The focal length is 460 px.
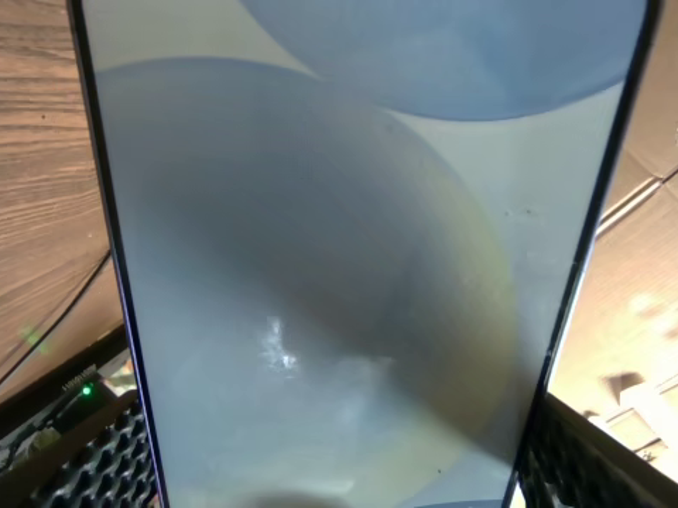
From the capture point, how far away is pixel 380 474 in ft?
0.318

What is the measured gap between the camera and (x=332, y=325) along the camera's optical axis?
0.082m

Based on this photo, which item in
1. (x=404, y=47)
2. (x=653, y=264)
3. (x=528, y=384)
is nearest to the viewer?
(x=404, y=47)

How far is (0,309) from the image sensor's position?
284mm

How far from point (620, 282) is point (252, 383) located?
2.983 feet

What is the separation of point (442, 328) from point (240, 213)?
1.58 inches

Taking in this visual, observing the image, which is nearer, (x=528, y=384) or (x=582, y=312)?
(x=528, y=384)

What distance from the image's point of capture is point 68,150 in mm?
225

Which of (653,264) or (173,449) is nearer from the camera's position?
(173,449)

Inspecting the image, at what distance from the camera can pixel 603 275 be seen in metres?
0.836

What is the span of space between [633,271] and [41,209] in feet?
2.933

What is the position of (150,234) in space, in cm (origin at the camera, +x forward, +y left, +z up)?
(7.5, 3.1, 0.3)

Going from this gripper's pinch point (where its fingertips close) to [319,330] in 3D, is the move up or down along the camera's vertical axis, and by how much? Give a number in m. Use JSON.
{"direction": "up", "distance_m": 0.020}

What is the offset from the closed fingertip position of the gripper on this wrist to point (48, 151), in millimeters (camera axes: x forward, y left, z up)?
(118, 135, 83)

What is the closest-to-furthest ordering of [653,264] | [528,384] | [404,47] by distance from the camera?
[404,47], [528,384], [653,264]

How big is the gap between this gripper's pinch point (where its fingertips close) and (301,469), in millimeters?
12

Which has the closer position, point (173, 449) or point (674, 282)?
point (173, 449)

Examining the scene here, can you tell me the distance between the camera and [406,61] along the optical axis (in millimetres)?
66

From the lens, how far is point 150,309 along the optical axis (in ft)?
0.266

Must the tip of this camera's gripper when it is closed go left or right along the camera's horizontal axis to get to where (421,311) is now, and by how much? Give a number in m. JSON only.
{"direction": "right", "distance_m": 0.018}

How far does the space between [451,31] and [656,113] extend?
844 mm

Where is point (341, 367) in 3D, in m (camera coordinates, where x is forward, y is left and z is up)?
(0.086, 0.000, -0.021)

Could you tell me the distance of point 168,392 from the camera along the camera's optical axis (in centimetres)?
8.8

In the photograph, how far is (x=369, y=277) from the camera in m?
0.078

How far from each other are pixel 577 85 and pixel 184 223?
63 mm

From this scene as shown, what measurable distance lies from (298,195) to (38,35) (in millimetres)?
154

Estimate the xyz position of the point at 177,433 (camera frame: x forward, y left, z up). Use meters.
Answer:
(0.092, 0.033, -0.037)
